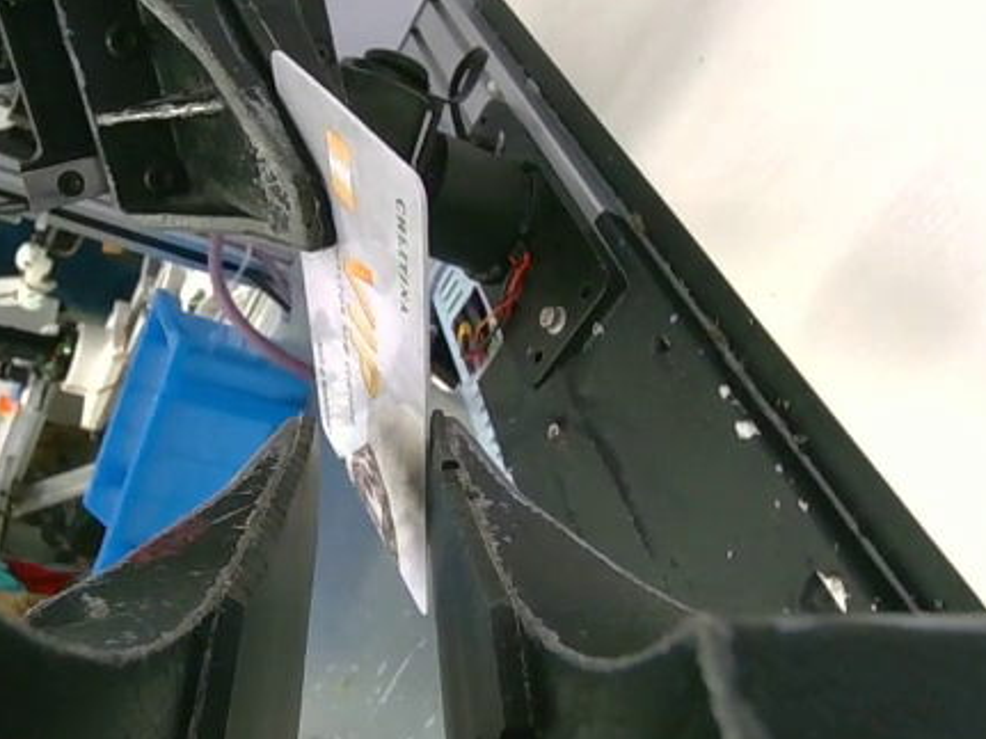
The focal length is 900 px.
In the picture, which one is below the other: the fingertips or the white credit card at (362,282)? the fingertips
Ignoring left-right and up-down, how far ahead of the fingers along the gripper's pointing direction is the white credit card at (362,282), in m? 0.016 metres
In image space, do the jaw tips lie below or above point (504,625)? above
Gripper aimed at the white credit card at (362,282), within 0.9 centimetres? no
